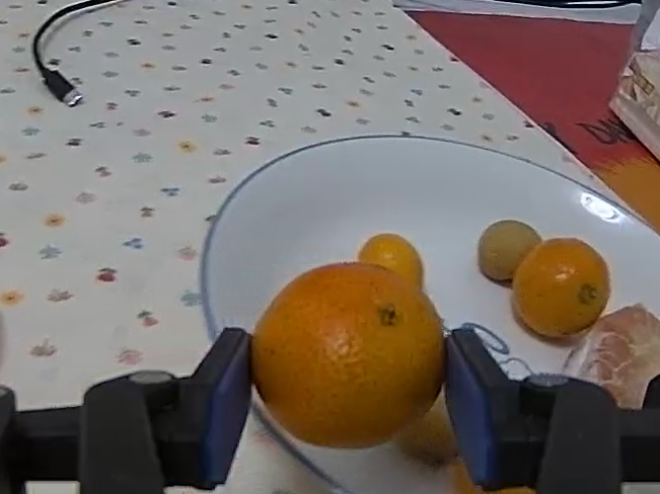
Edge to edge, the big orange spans 1.5 inches.
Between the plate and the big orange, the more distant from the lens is the plate.
